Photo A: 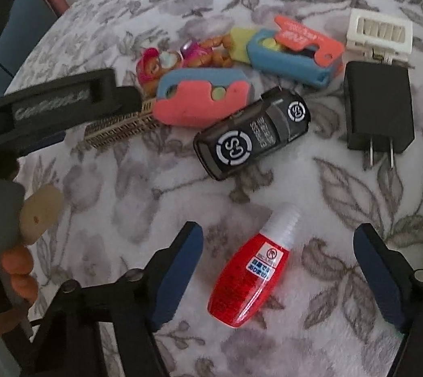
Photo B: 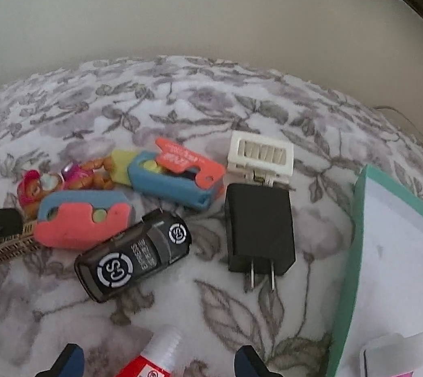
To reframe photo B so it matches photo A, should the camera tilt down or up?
down

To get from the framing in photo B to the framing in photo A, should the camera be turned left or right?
left

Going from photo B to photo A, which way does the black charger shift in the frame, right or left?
right

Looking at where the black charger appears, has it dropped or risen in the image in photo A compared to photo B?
risen

